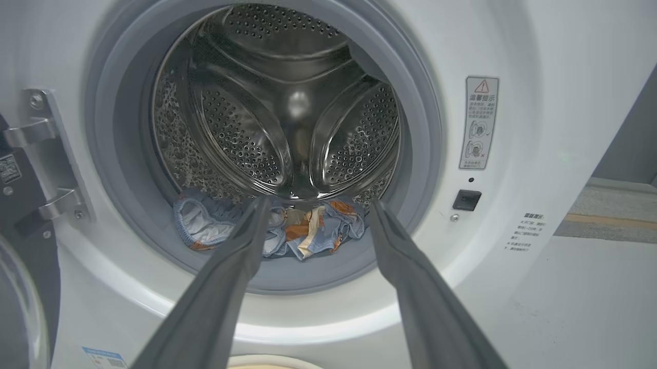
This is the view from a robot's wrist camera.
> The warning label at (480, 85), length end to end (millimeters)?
84 millimeters
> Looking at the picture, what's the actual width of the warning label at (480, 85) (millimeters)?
26 millimeters
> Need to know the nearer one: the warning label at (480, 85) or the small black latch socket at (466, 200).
The warning label
